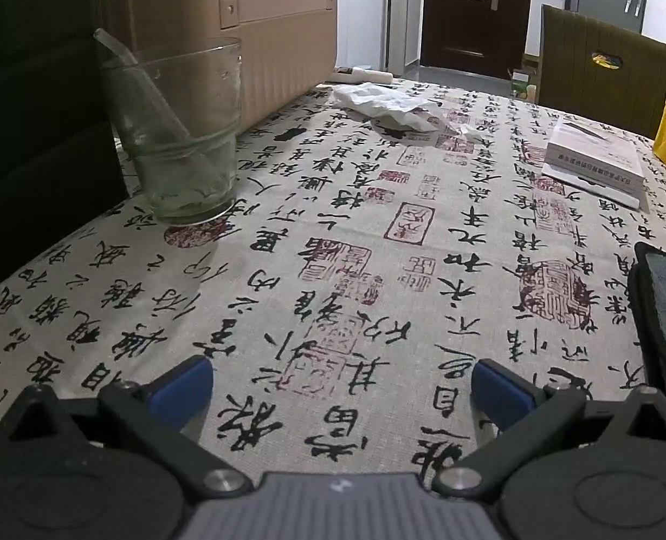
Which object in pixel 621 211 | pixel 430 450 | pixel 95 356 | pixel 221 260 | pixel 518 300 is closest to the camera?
pixel 430 450

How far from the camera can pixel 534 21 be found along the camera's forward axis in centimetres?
322.0

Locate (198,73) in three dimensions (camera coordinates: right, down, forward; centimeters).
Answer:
(-7.5, -10.9, 19.7)

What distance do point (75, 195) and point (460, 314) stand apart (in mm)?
247

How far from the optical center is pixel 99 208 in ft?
0.819

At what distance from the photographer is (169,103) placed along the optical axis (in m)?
0.203

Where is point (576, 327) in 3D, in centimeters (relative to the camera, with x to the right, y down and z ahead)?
(12.0, 2.9, 17.2)

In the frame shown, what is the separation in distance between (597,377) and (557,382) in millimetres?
23

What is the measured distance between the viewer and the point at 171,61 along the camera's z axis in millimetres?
186

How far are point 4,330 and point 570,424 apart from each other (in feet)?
0.823

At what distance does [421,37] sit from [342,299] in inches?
179.40

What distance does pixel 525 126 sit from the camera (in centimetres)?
40.7

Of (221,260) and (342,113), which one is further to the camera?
(342,113)

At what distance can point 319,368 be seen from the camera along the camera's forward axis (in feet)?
0.523

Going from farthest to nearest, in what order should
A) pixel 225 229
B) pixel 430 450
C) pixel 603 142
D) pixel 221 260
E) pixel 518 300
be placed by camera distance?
pixel 603 142
pixel 225 229
pixel 221 260
pixel 518 300
pixel 430 450

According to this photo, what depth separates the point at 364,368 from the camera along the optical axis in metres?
0.159

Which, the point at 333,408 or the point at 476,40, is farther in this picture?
the point at 476,40

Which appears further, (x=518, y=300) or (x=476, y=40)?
(x=476, y=40)

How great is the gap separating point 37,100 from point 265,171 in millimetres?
175

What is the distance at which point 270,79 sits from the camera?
34.1cm

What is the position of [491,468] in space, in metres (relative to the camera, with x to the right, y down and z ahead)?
(0.027, 0.035, 0.061)

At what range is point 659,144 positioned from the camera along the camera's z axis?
1.211 ft

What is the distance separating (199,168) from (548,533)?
0.781ft
